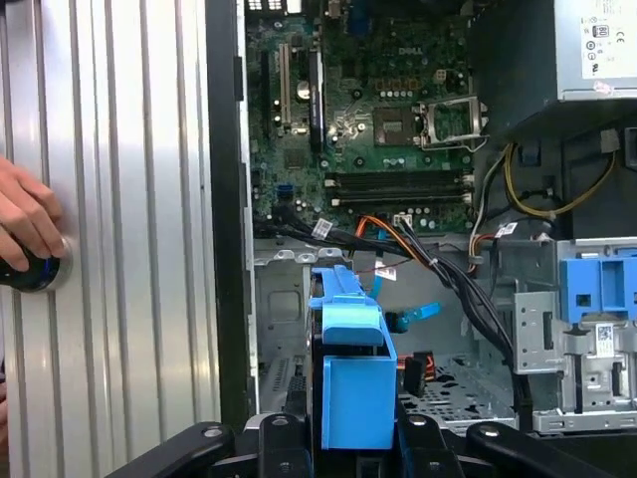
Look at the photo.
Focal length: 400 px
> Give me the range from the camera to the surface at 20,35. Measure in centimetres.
Somewhere near 44.8 cm.
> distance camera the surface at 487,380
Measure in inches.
Its depth is about 15.3 in.
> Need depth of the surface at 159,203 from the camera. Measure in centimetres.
Depth: 45.0 cm.
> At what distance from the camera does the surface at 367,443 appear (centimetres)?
Around 11.2 cm.
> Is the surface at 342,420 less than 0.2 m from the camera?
yes
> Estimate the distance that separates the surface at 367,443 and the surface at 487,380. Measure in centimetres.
Looks like 32.7 cm.
